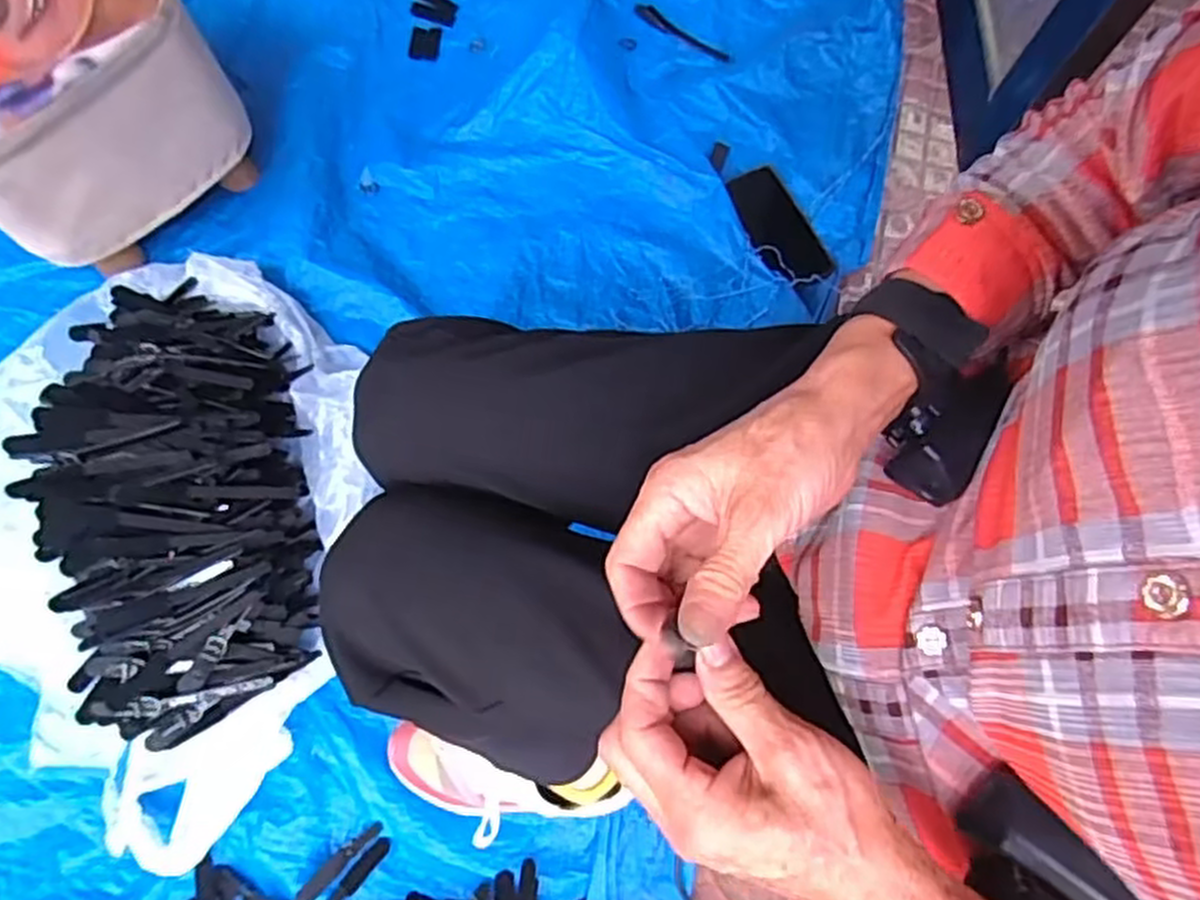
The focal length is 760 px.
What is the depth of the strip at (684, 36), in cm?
98.8
